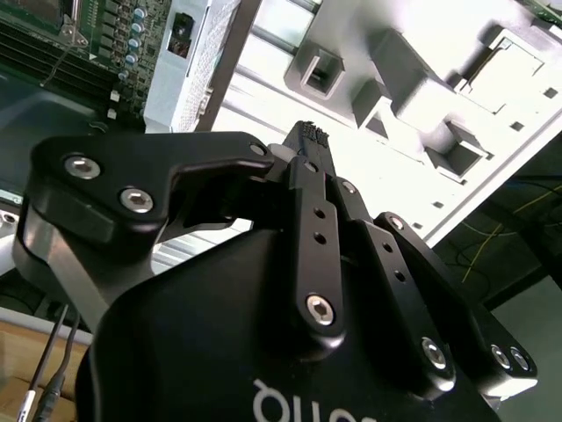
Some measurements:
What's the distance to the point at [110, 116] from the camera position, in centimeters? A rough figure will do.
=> 34
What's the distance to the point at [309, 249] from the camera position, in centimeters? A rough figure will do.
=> 8
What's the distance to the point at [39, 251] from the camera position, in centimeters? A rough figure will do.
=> 8
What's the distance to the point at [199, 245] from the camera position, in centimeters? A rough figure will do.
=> 49
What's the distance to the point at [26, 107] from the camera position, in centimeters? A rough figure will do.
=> 32
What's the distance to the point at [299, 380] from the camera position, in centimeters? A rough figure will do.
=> 6
